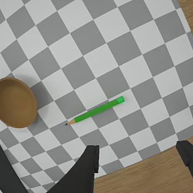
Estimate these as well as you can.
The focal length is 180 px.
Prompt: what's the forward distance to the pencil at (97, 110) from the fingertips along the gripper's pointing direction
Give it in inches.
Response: 5.0 in.

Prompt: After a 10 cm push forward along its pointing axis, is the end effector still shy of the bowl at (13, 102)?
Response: yes

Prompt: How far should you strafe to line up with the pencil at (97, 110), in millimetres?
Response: I'd say 36 mm to the left.

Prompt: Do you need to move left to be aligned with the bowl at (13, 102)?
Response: yes

